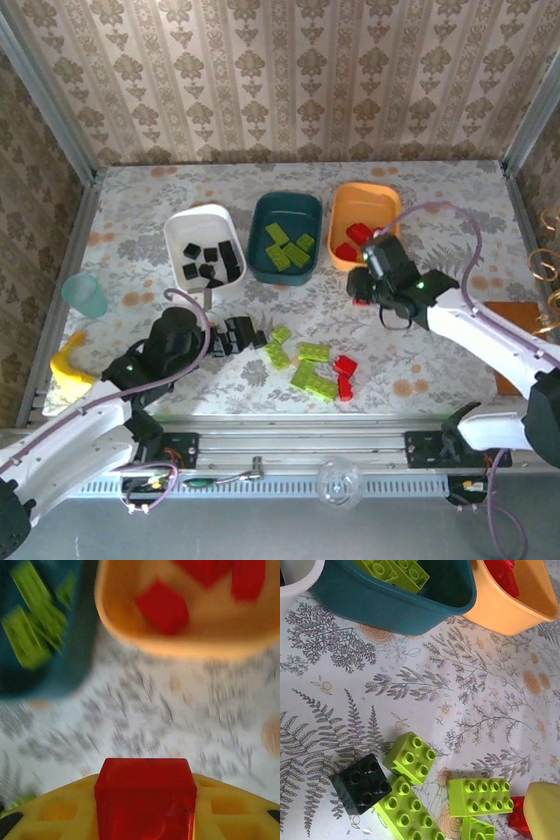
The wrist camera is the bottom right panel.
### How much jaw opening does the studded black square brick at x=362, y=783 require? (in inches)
Approximately 1.4 in

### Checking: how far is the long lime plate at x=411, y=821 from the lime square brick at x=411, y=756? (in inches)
Approximately 1.9 in

